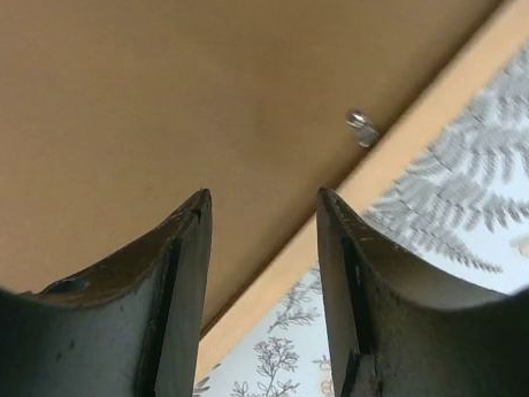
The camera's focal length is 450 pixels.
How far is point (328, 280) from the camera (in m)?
0.119
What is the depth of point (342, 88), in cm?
19.6
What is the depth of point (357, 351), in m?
0.081
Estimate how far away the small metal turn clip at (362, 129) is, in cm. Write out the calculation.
Real span ≈ 1.8 cm
Opposite edges: (352, 110), (372, 145)
Span in pixels = √((372 − 352)² + (145 − 110)²) = 40 px
Depth = focal length × real span / span in pixels = 450 × 1.8 / 40 = 20.2 cm
